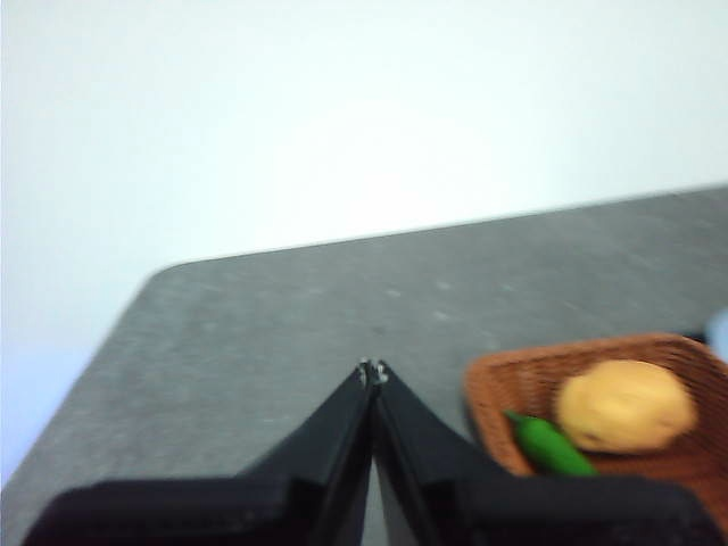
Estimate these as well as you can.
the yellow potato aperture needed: 6 cm
